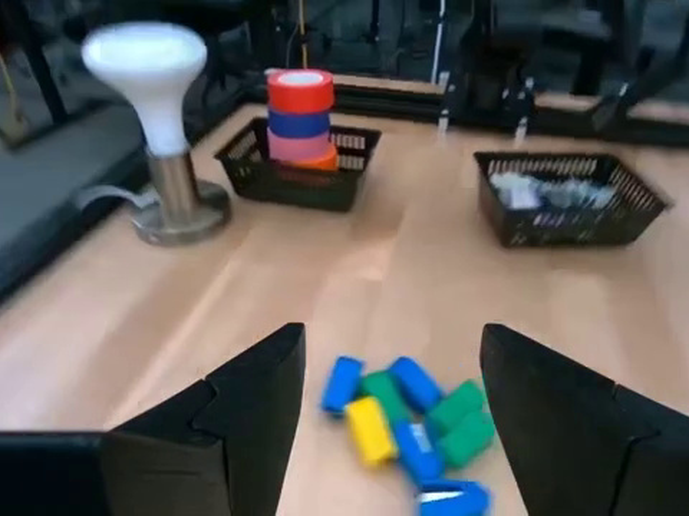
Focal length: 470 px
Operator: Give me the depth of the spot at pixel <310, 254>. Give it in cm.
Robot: Maybe 43.5 cm.
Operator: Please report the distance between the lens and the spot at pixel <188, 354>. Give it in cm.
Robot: 33.8 cm or so.
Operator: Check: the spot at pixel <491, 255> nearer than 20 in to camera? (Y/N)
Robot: Y
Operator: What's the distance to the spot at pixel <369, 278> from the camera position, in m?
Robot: Maybe 0.408 m.
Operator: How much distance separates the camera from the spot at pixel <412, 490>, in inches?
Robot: Somewhere near 10.3 in.
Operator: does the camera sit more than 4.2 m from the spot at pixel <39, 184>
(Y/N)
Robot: N
